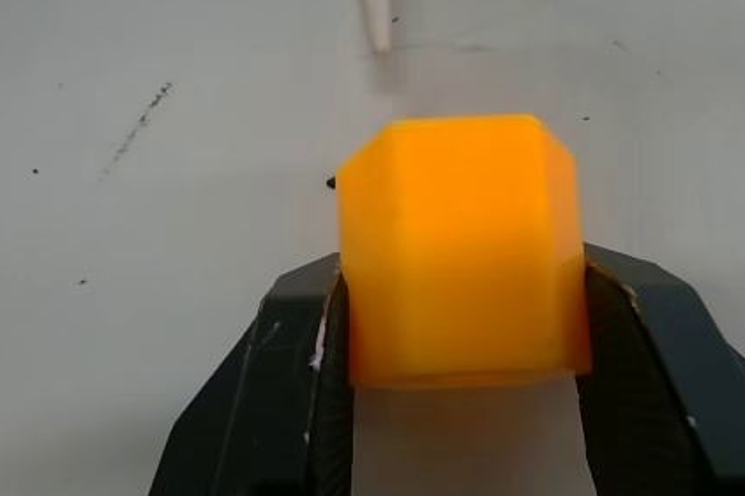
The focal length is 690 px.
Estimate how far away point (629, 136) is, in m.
0.11
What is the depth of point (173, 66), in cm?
11.3
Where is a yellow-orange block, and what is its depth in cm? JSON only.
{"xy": [459, 207], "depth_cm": 8.1}
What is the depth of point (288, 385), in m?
0.07
